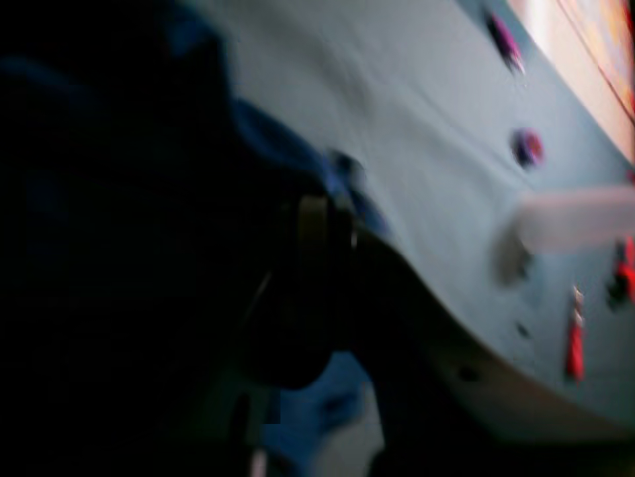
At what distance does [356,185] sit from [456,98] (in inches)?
7.85

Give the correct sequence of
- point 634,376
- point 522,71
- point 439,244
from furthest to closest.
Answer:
point 634,376 > point 522,71 > point 439,244

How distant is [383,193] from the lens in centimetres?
30.8

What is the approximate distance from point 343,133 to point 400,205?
3.32 inches

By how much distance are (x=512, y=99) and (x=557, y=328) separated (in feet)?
1.141

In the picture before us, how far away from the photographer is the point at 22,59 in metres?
0.143

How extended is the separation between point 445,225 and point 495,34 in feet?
0.965

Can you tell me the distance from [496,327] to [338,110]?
12.26 inches

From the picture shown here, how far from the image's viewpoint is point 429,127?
0.359 meters

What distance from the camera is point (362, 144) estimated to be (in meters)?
0.295

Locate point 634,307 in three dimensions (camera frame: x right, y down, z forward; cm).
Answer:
(80.8, 17.4, 90.2)

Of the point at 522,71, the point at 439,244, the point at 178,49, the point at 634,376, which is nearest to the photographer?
the point at 178,49

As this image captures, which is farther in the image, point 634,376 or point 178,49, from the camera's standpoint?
point 634,376

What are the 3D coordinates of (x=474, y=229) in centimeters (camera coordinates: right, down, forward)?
(17.6, -1.0, 40.2)

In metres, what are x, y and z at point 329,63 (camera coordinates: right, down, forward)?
(0.009, -0.134, 0.278)

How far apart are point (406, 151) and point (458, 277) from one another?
144 mm

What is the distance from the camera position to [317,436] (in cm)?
22.7

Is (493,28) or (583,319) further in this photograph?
(583,319)

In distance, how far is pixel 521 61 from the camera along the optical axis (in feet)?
1.711

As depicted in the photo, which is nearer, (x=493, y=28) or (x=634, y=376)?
(x=493, y=28)

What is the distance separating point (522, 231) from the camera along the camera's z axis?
474mm

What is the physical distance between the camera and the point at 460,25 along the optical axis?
414mm

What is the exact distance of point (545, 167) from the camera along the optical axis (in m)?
0.556
